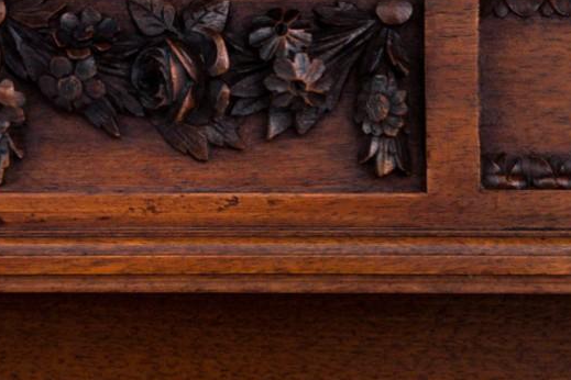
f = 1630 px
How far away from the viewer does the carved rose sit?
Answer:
Approximately 72.0cm
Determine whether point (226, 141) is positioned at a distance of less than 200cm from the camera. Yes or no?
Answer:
Yes
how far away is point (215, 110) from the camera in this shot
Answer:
Approximately 72.8cm
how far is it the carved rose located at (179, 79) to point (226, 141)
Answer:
Approximately 3.5cm
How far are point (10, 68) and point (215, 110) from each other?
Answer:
Approximately 9.4cm
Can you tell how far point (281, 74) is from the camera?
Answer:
Approximately 72.4cm
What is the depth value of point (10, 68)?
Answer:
Approximately 73.0cm
